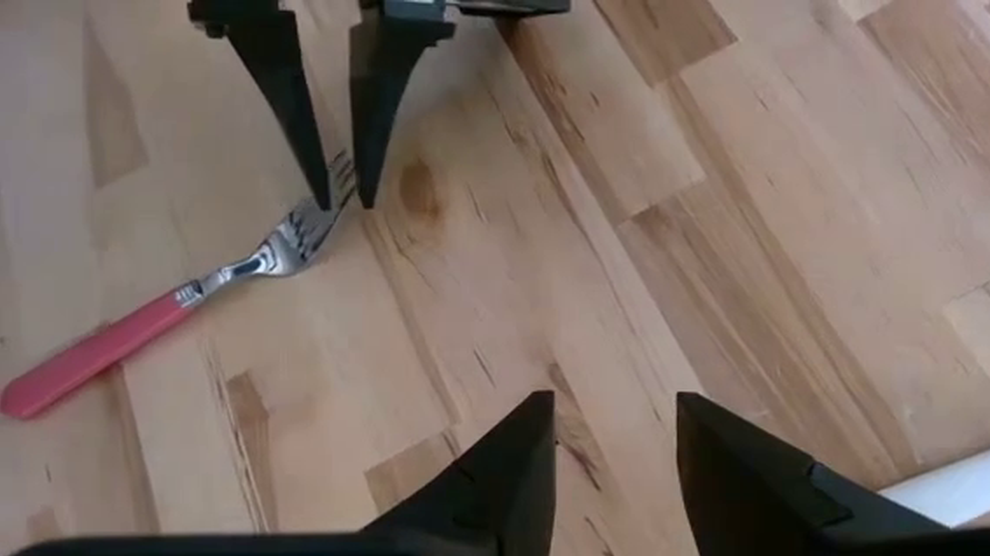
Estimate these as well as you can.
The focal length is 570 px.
**Would moving the gripper to the right take it toward the fork at pixel (287, 252)?**
No

**in this photo, which way does the pink handle at pixel (46, 383) have to slide to end up at the fork at pixel (287, 252): right or left?**
Right

**On screen, is the fork at pixel (287, 252) positioned down or up compared with the pink handle at pixel (46, 383)?**
Up

